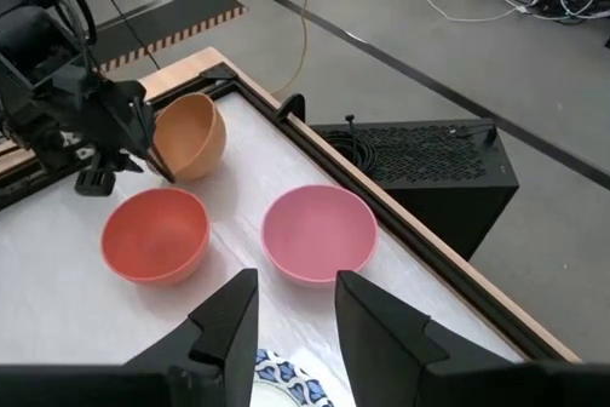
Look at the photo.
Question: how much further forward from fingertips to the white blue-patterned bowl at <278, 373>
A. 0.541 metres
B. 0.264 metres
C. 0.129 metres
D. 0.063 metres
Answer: B

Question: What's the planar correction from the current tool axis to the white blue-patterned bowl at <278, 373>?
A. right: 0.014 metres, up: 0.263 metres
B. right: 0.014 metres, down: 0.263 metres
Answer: B

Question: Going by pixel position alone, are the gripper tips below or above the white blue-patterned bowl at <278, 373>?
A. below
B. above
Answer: B

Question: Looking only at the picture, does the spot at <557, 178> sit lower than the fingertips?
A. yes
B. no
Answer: B

